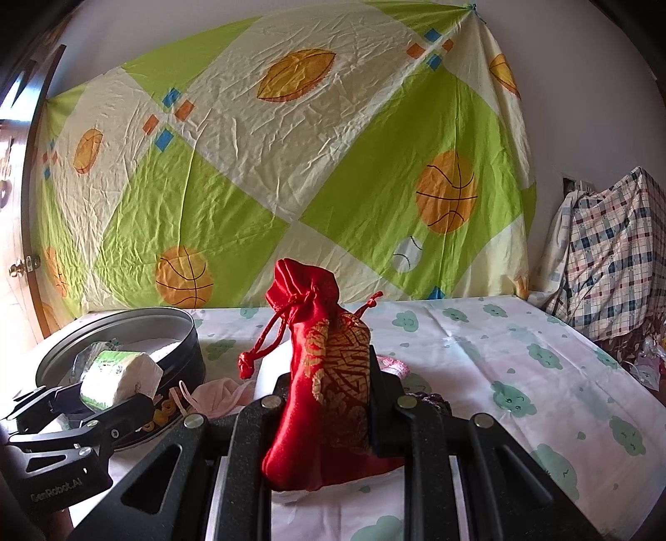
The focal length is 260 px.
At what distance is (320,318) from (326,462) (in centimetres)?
6.1

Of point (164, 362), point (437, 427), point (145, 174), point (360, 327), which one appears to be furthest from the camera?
point (145, 174)

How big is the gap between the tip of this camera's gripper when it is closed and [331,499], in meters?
0.12

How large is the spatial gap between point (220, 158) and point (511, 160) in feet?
1.86

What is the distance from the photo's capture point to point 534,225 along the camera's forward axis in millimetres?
441

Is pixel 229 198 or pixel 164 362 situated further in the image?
pixel 229 198

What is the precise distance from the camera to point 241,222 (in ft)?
1.43

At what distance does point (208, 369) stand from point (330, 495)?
24.0 cm

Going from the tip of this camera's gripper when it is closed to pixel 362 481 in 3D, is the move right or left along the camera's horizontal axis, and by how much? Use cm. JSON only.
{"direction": "right", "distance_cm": 1.9}

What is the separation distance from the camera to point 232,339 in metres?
0.39

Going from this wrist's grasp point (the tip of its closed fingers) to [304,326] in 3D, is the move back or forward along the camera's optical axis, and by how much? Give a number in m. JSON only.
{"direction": "back", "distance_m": 0.019}

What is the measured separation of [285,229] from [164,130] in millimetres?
346

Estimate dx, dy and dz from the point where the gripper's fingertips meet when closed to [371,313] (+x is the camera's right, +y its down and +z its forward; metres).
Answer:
(0.063, 0.012, 0.332)

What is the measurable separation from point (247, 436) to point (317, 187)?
421mm

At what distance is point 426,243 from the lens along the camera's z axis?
1.536ft

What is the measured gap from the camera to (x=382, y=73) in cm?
35.3

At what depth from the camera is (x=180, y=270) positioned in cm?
45.5

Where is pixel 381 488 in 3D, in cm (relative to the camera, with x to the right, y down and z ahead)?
(3.3, 14.9, 14.3)

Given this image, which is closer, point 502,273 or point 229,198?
point 229,198

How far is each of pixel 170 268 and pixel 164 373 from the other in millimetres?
328

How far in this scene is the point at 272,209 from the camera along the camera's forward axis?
0.43 meters

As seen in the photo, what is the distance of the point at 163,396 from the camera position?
195mm

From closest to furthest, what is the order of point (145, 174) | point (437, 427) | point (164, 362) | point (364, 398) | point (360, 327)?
point (437, 427) < point (364, 398) < point (360, 327) < point (164, 362) < point (145, 174)

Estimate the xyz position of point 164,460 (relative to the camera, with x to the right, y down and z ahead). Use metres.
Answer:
(-0.048, 0.049, 0.047)

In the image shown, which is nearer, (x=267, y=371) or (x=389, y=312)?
(x=267, y=371)

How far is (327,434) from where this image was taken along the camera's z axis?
0.07m

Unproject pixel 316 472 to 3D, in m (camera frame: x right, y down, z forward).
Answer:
(-0.006, 0.058, 0.064)
